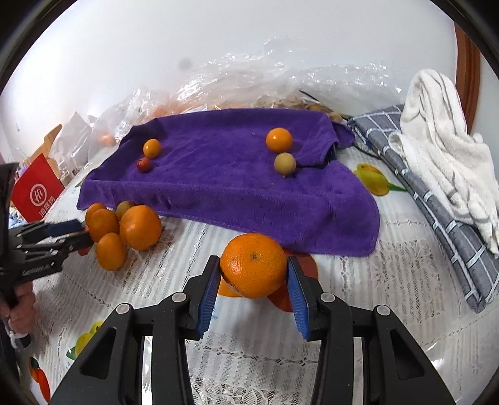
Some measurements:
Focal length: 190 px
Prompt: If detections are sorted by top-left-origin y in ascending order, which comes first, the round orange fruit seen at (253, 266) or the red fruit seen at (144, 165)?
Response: The red fruit

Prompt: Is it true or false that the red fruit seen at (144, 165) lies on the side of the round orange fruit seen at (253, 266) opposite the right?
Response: True

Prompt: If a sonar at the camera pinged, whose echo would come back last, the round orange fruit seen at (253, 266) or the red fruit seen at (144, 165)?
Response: The red fruit

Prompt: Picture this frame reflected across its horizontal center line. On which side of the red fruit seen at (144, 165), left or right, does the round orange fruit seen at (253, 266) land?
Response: Right

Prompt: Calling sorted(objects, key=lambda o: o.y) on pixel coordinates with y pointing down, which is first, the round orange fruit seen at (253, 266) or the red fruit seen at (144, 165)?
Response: The red fruit

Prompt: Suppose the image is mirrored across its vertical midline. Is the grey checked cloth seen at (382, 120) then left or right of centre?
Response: Left

